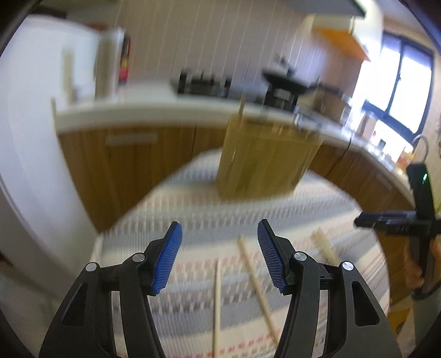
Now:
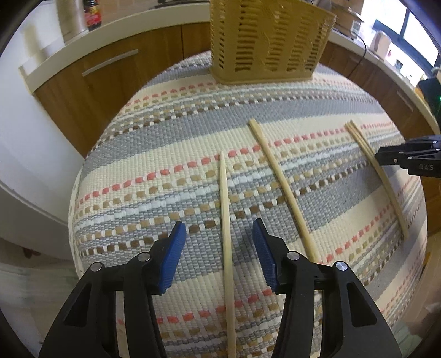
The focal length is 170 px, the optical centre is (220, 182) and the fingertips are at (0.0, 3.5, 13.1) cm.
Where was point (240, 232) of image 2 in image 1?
[226, 312]
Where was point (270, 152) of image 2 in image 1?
[250, 261]
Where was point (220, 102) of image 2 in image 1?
[221, 216]
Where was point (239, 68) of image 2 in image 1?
[239, 188]
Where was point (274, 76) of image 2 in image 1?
[264, 194]
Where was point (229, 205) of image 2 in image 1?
[220, 294]
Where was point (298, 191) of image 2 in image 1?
[265, 289]
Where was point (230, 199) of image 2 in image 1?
[220, 291]
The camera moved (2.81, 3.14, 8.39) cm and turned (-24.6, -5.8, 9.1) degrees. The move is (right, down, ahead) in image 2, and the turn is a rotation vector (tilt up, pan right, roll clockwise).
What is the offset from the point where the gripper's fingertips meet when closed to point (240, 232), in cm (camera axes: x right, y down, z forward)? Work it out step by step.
Match in image 1: (226, 312)
Lens distortion: too large to triangulate
Estimated depth ≈ 12.9 cm
Right of the camera ≈ 1.6 cm
Down from the camera ≈ 4.0 cm
From the fingertips = (right, down, depth) − fingertips = (1.6, 4.0, 12.9) − (0.0, 3.5, 13.1) = (1.6, 0.5, -0.2) cm
Is that point where the fingertips would close? yes
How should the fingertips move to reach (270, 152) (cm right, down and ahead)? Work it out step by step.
Match in image 1: (250, 261)
Lens distortion: too large to triangulate
Estimated depth ≈ 15.6 cm
Right of the camera ≈ 4.8 cm
Down from the camera ≈ -2.9 cm
From the fingertips = (right, down, depth) − fingertips = (4.8, -2.9, 15.6) − (0.0, 3.5, 13.1) = (4.8, -6.4, 2.5) cm
Is that point where the fingertips would close? no
